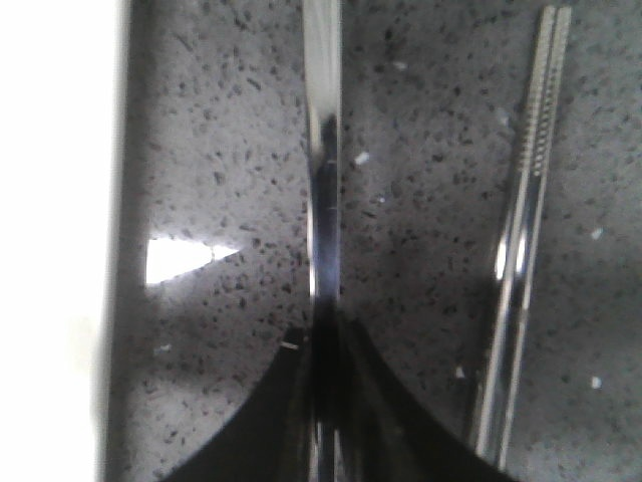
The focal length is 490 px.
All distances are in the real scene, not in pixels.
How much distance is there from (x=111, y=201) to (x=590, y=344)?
5.23 inches

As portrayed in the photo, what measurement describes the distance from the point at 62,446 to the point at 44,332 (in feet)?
0.11

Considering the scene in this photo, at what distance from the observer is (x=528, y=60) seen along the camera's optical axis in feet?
0.41

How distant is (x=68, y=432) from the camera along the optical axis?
0.13 m

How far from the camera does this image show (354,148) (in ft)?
0.42

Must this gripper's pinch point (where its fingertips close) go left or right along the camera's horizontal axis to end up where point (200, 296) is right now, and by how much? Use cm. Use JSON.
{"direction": "left", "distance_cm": 3.4}

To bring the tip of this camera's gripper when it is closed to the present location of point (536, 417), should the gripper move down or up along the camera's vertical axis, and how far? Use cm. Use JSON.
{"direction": "down", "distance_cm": 2.1}

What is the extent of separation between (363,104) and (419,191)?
0.087ft

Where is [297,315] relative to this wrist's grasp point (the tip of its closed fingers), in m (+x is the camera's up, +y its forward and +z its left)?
(0.009, 0.017, 0.009)

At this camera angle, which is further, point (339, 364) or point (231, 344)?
point (231, 344)

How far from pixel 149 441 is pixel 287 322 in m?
0.05

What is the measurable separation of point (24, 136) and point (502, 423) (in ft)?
0.48

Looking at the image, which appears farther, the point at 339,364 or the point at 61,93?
the point at 61,93

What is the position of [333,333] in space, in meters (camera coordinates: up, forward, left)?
(-0.023, 0.108, -0.003)

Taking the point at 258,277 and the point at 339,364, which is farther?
the point at 258,277

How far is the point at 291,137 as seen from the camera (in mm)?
126

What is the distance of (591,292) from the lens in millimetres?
136

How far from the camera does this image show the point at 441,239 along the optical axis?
0.432 ft

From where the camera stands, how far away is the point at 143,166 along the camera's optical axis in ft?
0.41

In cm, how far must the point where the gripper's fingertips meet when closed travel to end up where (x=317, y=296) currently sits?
1.6

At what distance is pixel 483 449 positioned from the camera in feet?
0.46

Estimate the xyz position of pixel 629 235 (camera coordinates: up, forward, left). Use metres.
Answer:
(-0.002, 0.134, -0.084)

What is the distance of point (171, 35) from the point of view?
0.12 m

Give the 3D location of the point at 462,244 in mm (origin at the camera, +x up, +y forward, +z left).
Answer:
(-4, 132, -39)

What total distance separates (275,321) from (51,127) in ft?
0.24
